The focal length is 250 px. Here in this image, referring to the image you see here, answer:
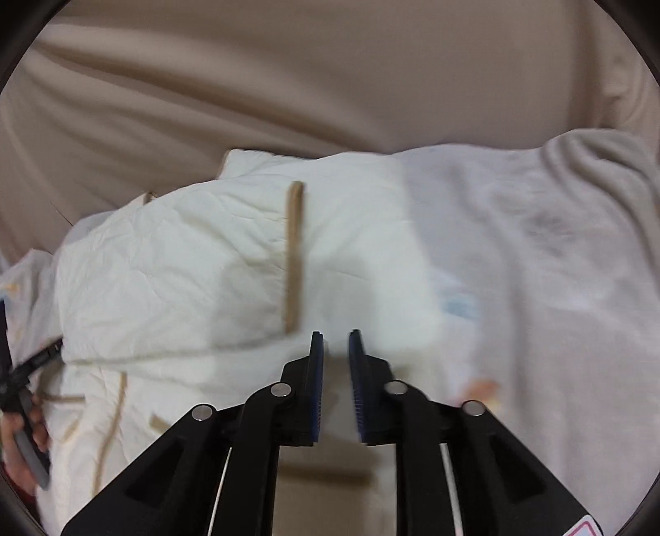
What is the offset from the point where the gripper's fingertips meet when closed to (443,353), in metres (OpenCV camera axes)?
(0.067, 0.011, 0.011)

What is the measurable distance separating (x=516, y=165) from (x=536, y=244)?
0.149 m

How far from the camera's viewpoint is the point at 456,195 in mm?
231

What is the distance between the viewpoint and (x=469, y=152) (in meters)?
0.267

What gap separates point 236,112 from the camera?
0.798 ft

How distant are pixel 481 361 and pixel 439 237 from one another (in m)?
0.109

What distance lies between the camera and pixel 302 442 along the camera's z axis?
65mm

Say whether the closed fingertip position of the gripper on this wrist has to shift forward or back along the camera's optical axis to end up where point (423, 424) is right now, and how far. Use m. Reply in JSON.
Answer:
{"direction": "back", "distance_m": 0.070}

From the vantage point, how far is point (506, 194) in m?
0.222

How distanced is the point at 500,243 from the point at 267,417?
0.696 ft

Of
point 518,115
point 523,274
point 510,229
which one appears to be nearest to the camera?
point 523,274

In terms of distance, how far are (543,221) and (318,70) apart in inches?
11.21

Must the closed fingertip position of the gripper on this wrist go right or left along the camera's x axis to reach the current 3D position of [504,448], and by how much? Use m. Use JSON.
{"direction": "right", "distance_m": 0.046}

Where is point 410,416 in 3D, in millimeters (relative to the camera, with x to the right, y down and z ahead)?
(22, 40, 62)

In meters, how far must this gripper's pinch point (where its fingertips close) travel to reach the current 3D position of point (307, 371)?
0.041

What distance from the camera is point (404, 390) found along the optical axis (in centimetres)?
7.4

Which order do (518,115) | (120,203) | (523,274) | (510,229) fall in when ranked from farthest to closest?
(120,203) > (518,115) > (510,229) > (523,274)

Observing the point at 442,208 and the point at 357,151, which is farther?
the point at 357,151

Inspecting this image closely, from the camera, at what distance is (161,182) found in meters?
0.311

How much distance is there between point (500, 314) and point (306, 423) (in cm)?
14.6

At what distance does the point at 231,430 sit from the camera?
63mm

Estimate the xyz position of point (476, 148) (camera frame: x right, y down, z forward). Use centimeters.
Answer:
(19.5, -17.2, 27.3)

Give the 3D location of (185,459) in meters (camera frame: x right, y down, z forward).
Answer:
(-0.037, 0.047, 0.044)

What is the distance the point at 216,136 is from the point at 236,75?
0.287ft

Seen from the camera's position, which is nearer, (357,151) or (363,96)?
(363,96)

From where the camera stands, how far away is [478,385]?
12.2cm

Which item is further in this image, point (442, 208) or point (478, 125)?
point (478, 125)
